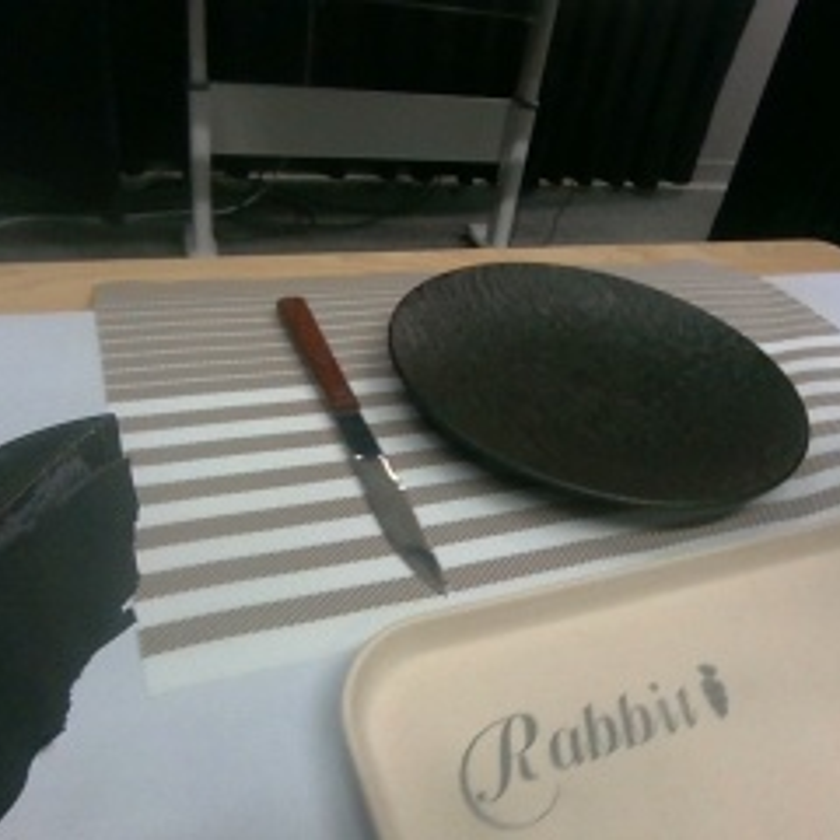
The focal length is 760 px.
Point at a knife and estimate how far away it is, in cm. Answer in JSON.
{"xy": [390, 505], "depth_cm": 30.2}
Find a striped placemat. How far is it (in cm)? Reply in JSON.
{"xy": [278, 582], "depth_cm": 26.7}
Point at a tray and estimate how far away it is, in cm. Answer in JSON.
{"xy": [698, 694], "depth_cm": 25.3}
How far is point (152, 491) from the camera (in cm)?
29.2
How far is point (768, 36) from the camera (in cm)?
251.6
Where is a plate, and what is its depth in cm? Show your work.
Position in the image: (579, 376)
Edges: (390, 323), (806, 447)
Span in pixels = sqrt((806 - 390)^2 + (447 - 323)^2) = 434 px
Real span: about 20.3 cm
Distance = focal length * real span / span in pixels = 760 * 20.3 / 434 = 35.5 cm
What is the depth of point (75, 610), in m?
0.079
